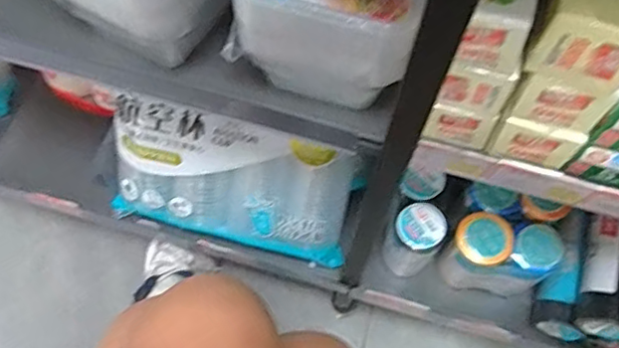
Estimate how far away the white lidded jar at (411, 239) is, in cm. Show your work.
Opposite edges: (435, 206), (392, 272)
Physical size ≈ 8.8 cm
Apparent size = √((435 − 392)² + (272 − 206)²) = 79 px
Focal length ≈ 610 px
Depth = focal length × physical size ÷ apparent size = 610 × 8.8 ÷ 79 = 67.9 cm
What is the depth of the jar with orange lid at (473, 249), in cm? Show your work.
Opposite edges: (496, 215), (456, 289)
Physical size ≈ 9.3 cm
Apparent size = √((496 − 456)² + (289 − 215)²) = 84 px
Depth = focal length × physical size ÷ apparent size = 610 × 9.3 ÷ 84 = 67.5 cm
